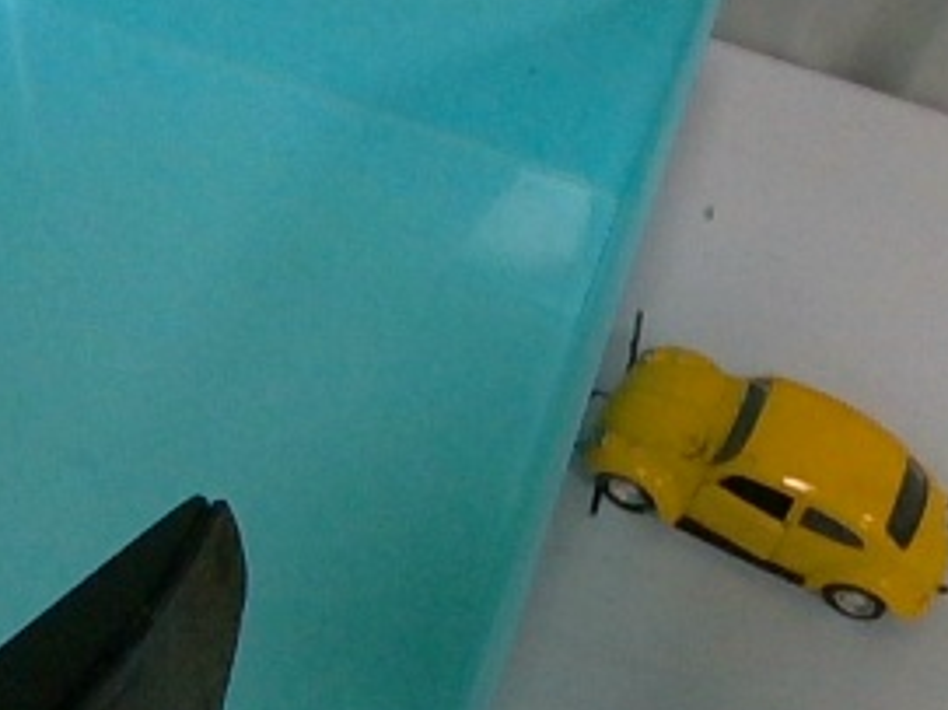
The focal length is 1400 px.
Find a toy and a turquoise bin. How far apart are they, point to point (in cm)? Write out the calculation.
Toy: pixel (764, 466), depth ≈ 37.8 cm
Turquoise bin: pixel (78, 141), depth ≈ 43.9 cm
Gap across the image ≈ 23.0 cm
Depth gap = 43.9 - 37.8 = 6.1 cm
Distance = √(gap across the image² + depth gap²) = √(23.0² + 6.1²) = 23.8 cm
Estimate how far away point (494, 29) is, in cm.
42.8
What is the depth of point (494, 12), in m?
0.423
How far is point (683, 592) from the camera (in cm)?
39.3
